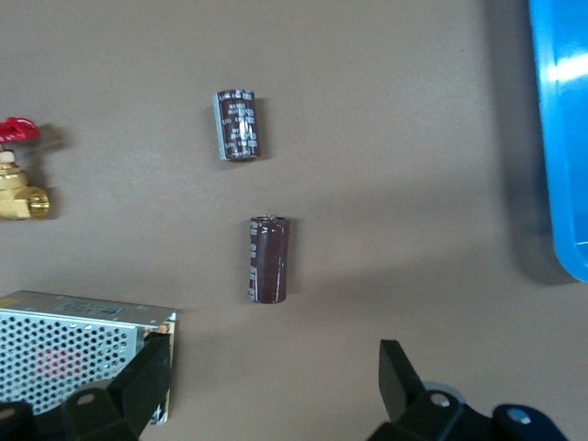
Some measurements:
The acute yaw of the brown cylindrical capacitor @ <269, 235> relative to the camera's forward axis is 1°.
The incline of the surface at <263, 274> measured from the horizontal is 3°.
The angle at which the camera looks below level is 85°.
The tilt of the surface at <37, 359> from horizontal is 5°.
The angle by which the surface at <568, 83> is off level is 0°.
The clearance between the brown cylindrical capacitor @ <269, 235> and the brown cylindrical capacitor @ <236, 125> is 0.041 m.
